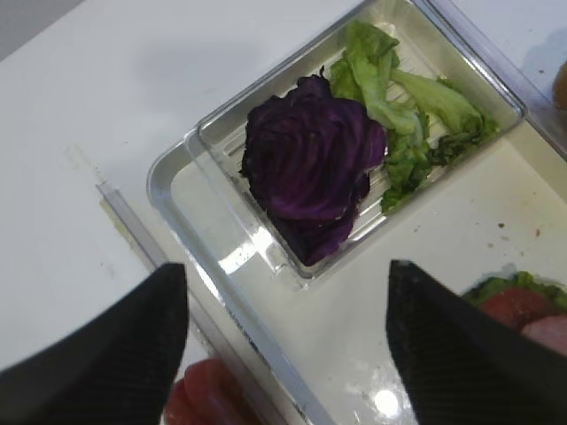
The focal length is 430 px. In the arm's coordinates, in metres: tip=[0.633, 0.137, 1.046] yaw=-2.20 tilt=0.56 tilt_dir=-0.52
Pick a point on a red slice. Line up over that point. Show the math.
Red slice: pixel (518, 305)
Spot straight below the gripper: (302, 278)
Error right in the image: about 0.142 m
Error up in the image: about -0.019 m
Image right, in the arm's axes = (cos(yaw), sin(yaw)) = (cos(-2.20), sin(-2.20)) = (-0.589, -0.808)
Image up, in the arm's axes = (-sin(yaw), cos(yaw)) = (0.808, -0.589)
Move = error right * image right + error up * image up = 0.142 * (-0.589, -0.808) + (-0.019) * (0.808, -0.589) = (-0.099, -0.104) m
New position = tip + move = (0.633, 0.137) + (-0.099, -0.104) = (0.534, 0.033) m
Distance to move = sqrt((-0.099)^2 + (-0.104)^2) = 0.144 m
Lined up before the move (within 0.02 m)? 0.144 >= 0.02, so no
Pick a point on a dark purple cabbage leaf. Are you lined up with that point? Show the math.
Dark purple cabbage leaf: pixel (314, 143)
Spot straight below the gripper: (302, 278)
Error right in the image: about 0.010 m
Error up in the image: about 0.090 m
Image right, in the arm's axes = (cos(yaw), sin(yaw)) = (cos(-2.20), sin(-2.20)) = (-0.589, -0.808)
Image up, in the arm's axes = (-sin(yaw), cos(yaw)) = (0.808, -0.589)
Move = error right * image right + error up * image up = 0.010 * (-0.589, -0.808) + 0.090 * (0.808, -0.589) = (0.067, -0.061) m
New position = tip + move = (0.633, 0.137) + (0.067, -0.061) = (0.700, 0.076) m
Distance to move = sqrt(0.067^2 + (-0.061)^2) = 0.091 m
Lined up (within 0.02 m)? 0.091 >= 0.02, so no
